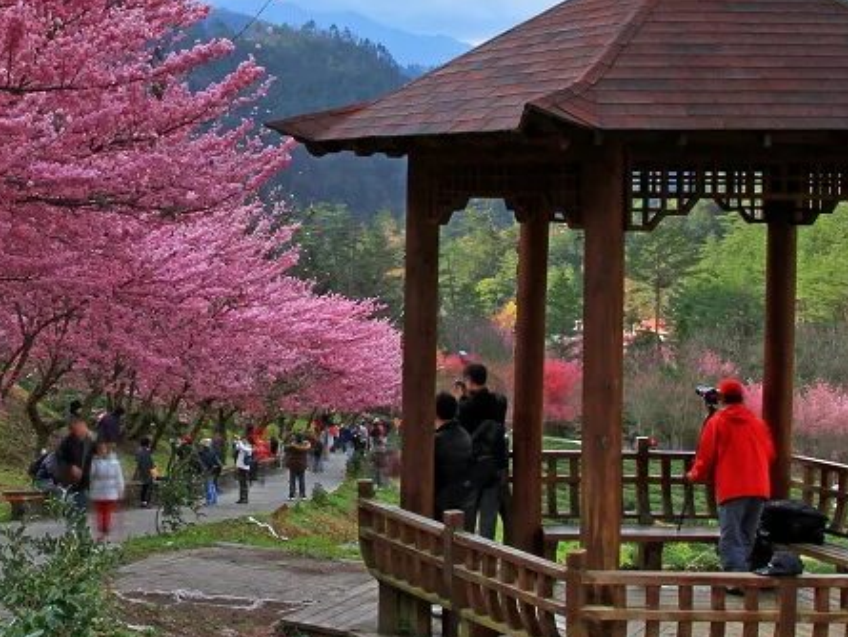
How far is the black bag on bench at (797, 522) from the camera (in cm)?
827.3
